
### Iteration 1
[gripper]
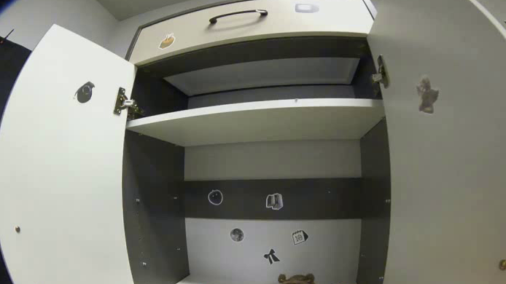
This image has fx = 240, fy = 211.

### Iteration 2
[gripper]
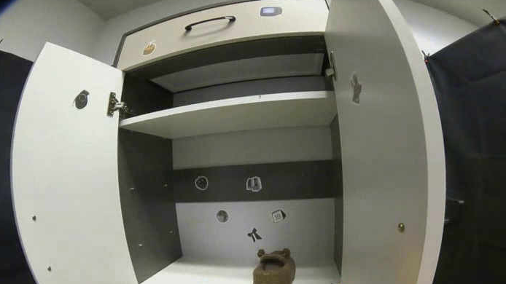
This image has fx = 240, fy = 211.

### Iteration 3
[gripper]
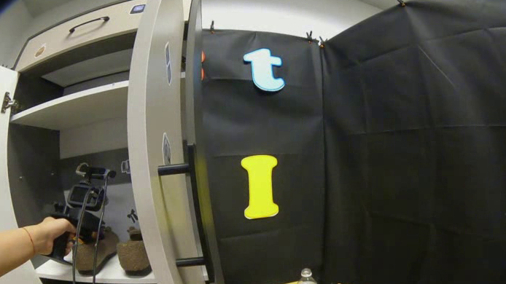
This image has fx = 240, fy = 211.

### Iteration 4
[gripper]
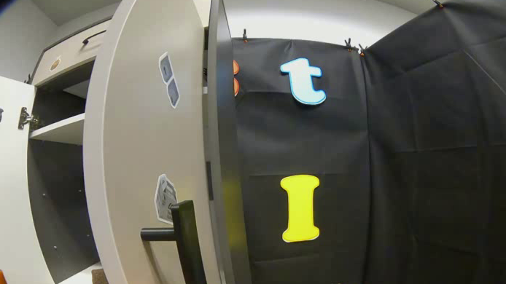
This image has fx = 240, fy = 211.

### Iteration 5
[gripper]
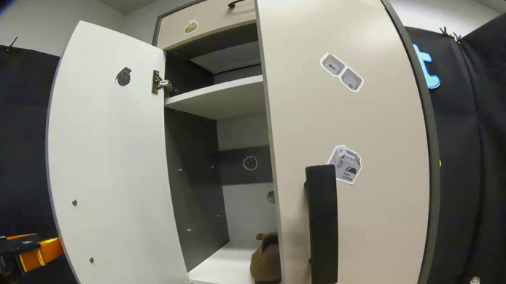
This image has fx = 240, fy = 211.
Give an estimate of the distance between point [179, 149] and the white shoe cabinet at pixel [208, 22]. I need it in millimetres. roughly 338 mm
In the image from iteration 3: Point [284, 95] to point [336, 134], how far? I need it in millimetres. roughly 326 mm
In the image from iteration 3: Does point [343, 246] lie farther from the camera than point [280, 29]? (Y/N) N
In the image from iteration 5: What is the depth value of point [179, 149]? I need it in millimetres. roughly 536 mm
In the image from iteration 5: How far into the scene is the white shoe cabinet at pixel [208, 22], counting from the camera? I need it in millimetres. roughly 450 mm
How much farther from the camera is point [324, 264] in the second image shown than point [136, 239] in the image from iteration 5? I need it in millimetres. 225 mm
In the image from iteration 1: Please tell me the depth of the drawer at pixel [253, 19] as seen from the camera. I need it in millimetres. roughly 403 mm
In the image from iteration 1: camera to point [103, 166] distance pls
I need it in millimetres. roughly 355 mm
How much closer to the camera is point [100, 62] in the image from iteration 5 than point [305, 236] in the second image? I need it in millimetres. 310 mm
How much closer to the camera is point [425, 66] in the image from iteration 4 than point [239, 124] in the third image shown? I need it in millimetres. 395 mm
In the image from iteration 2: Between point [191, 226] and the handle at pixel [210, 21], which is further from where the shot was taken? point [191, 226]
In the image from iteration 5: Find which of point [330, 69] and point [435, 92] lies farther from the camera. point [435, 92]
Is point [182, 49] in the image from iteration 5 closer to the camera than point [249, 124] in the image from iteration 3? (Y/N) Y
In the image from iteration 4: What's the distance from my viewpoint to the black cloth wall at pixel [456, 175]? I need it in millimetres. roughly 515 mm
